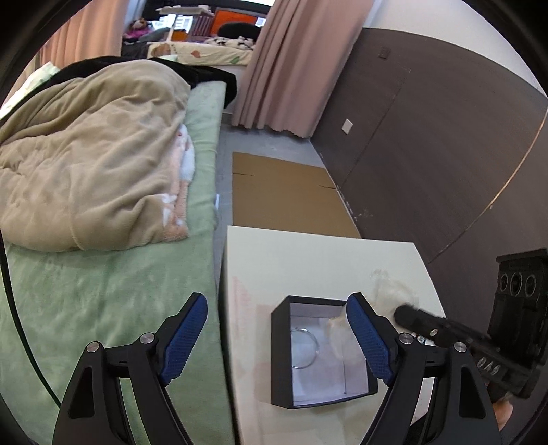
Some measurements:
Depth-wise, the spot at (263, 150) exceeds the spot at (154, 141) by 106 cm.
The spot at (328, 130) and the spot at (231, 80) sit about 84 cm from each other.
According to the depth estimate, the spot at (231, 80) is 94 cm from the camera.
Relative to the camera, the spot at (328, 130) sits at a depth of 144 cm.
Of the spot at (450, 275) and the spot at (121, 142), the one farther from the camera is the spot at (450, 275).
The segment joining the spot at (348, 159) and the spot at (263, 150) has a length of 58 cm.
